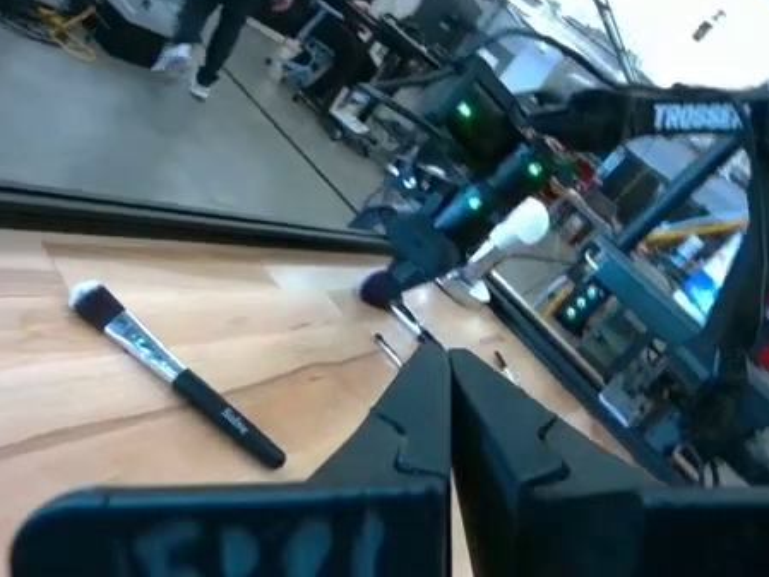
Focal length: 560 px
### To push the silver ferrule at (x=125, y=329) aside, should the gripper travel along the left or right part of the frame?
left

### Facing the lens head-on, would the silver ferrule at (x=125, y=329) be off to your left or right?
right

